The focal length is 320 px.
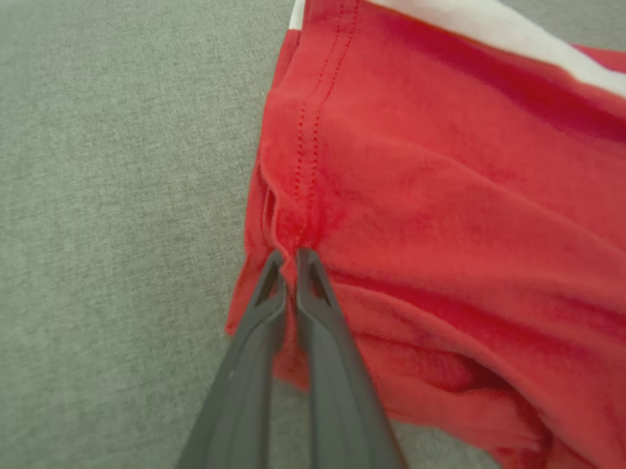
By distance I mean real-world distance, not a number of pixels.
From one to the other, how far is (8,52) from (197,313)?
0.145m

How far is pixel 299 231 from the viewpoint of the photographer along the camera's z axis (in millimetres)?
94

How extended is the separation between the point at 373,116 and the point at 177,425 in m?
0.108

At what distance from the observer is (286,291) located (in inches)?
3.24

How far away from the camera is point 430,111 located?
0.115m

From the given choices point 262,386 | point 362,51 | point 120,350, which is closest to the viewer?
point 262,386

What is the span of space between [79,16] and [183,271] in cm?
13.8

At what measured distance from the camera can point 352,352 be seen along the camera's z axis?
68 mm

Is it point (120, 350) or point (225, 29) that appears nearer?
point (120, 350)

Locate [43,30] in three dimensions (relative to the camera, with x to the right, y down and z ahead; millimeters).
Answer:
(-122, -92, 126)

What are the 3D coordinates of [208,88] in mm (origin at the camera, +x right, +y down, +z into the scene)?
(-40, -55, 116)

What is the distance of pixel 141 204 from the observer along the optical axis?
9.7cm

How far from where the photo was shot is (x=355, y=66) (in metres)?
0.115

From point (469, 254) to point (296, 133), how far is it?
0.064 meters

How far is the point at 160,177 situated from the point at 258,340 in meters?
0.065

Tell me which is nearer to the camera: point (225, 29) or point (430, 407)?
point (430, 407)

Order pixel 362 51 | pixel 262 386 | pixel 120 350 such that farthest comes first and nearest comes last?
pixel 362 51, pixel 120 350, pixel 262 386

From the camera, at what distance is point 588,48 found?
13.9cm

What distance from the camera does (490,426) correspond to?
0.083 metres

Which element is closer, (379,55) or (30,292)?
(30,292)

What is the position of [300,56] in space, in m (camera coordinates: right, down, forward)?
(-0.005, -0.067, 0.117)

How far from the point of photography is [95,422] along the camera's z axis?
77 mm

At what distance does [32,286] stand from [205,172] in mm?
62
